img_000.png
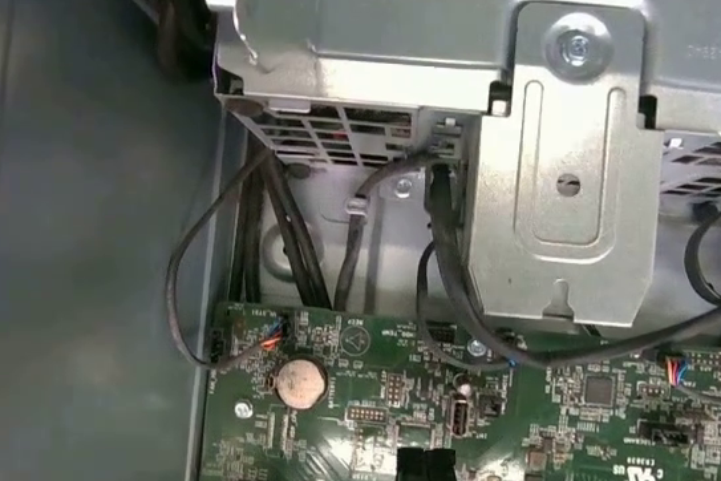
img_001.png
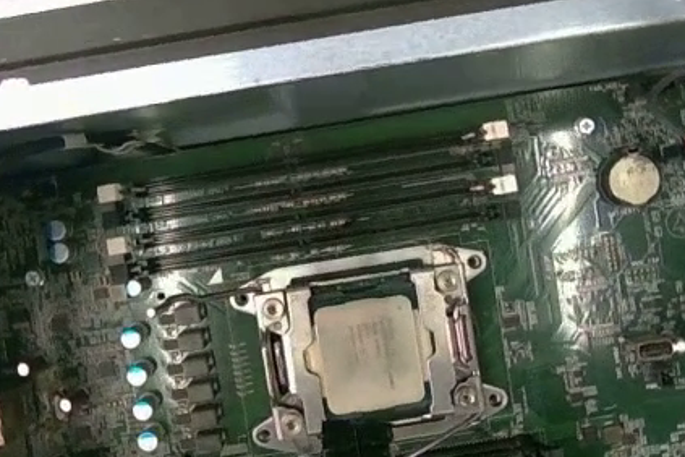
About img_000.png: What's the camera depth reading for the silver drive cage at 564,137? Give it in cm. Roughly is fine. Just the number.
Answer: 14
